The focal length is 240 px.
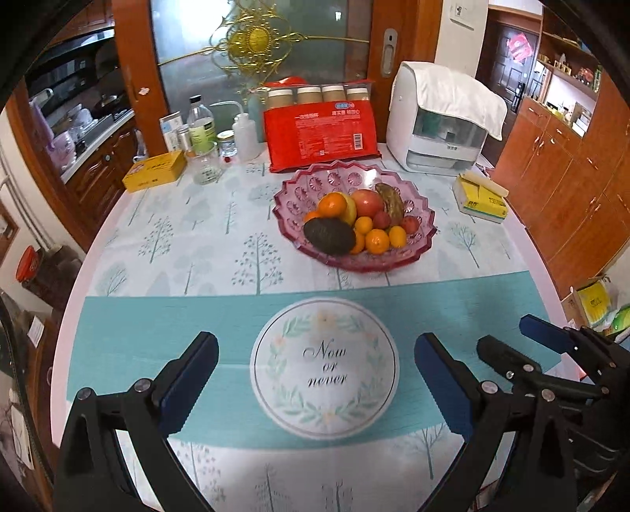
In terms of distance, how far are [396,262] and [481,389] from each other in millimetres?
268

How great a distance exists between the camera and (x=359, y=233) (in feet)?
1.276

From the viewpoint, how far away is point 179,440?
229mm

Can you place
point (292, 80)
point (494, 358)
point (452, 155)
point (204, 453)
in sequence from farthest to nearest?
point (452, 155), point (292, 80), point (204, 453), point (494, 358)

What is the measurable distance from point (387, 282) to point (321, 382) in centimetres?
19.0

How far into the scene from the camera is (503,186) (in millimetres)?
1623

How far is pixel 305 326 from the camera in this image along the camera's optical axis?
1.106 ft

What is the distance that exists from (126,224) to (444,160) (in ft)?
2.737

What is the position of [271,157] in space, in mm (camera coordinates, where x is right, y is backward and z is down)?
(-97, -515, -254)

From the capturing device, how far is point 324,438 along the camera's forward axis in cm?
24.8

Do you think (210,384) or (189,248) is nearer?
(210,384)

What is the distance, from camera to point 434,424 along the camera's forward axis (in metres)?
0.250

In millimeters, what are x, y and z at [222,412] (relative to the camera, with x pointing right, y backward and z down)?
(-119, -261, 191)

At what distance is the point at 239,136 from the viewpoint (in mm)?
529

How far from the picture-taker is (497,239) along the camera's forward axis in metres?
0.445

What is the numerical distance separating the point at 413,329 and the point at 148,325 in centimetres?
42.1
